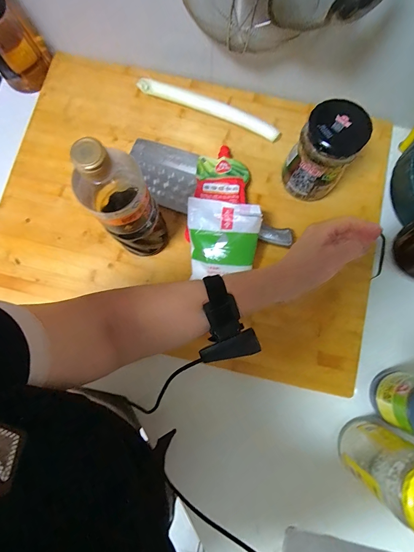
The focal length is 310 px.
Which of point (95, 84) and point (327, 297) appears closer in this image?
point (327, 297)

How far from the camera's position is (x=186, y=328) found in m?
0.338

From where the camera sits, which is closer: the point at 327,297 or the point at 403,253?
the point at 403,253

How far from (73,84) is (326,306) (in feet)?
2.052

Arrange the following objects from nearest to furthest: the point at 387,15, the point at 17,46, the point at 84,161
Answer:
the point at 84,161 < the point at 387,15 < the point at 17,46

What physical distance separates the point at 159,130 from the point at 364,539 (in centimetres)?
78.2

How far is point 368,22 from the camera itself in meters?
0.441

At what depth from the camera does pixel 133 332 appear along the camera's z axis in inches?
12.07

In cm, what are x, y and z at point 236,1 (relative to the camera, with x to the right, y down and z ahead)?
(3.7, -34.5, 39.0)

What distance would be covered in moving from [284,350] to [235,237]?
20.6 cm

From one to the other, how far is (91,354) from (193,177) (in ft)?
1.220

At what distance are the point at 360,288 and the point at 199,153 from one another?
0.370 m

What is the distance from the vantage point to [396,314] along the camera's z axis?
1.839 ft

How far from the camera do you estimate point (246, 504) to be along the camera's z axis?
471 mm

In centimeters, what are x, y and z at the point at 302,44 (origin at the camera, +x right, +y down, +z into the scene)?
(15.1, -36.5, 49.0)

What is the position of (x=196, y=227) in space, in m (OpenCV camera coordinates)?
(-0.016, -0.076, 0.484)

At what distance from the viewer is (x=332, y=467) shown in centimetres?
49.6

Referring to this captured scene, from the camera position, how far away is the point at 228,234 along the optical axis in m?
0.476

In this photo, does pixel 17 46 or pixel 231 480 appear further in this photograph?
pixel 17 46

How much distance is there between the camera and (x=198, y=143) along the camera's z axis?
0.572m

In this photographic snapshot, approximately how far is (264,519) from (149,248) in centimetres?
45.2

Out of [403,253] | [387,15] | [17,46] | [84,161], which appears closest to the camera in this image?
[84,161]

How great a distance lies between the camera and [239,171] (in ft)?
1.786
